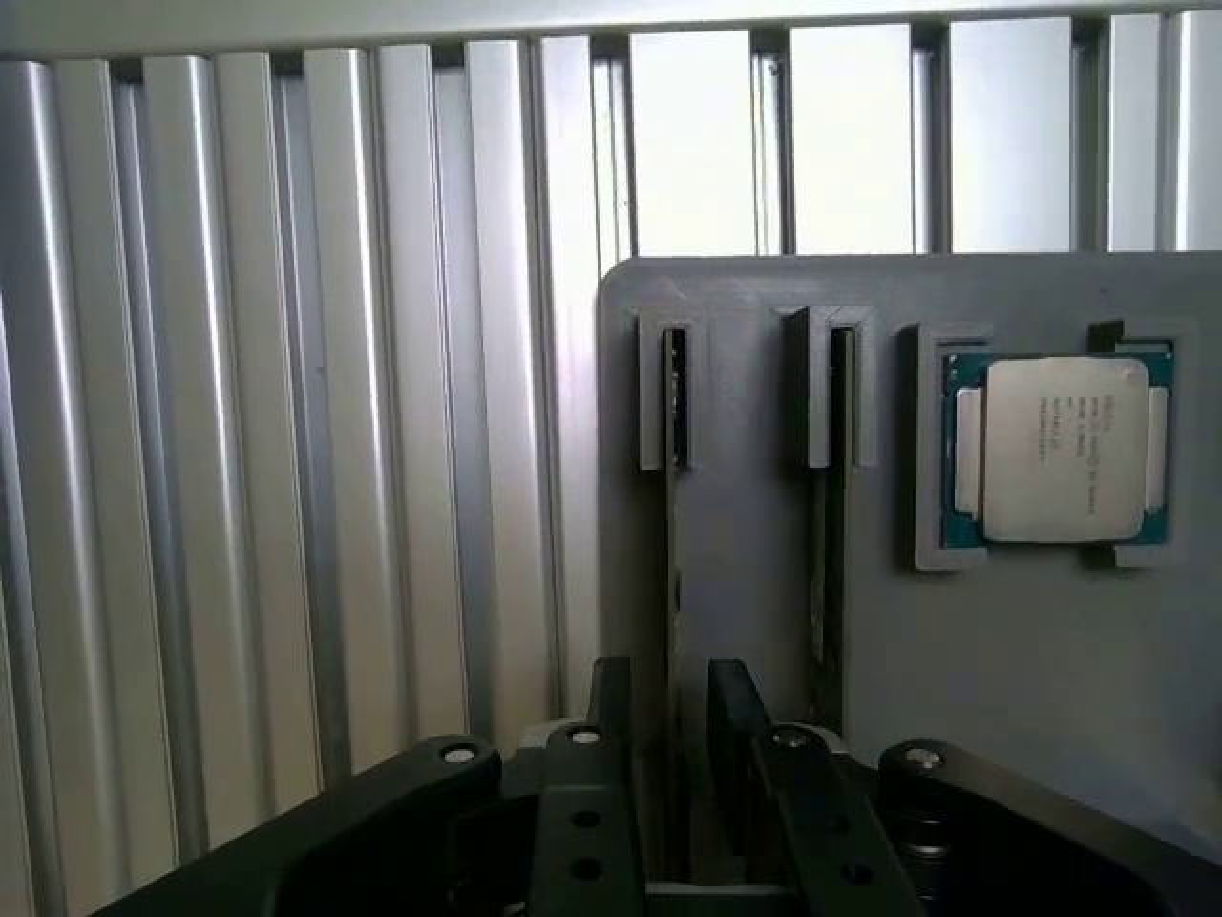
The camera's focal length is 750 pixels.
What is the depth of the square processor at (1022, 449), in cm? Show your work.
Physical span ≈ 5.1 cm
Edges: (944, 449), (1165, 449)
Span in the image = 1165 − 944 = 221 px
Depth = focal length × physical span / span in the image = 750 × 5.1 / 221 = 17.3 cm
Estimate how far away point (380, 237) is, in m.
0.19
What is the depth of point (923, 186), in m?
0.19
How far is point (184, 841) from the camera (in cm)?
20.0
